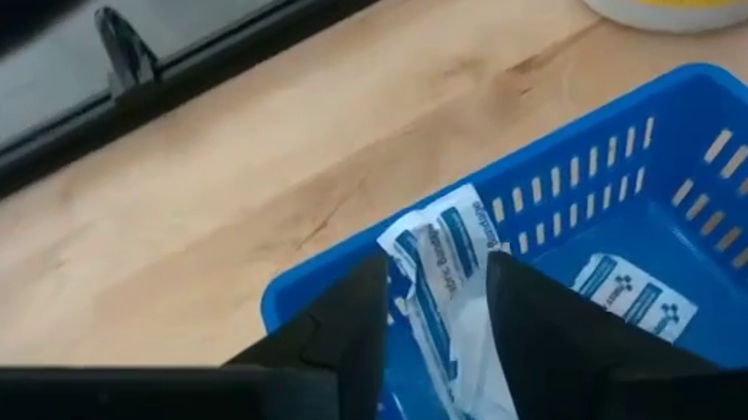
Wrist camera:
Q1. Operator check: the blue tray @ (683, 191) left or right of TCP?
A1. right

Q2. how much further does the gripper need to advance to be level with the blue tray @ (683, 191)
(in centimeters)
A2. approx. 6cm

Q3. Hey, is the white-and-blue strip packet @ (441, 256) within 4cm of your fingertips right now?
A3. yes

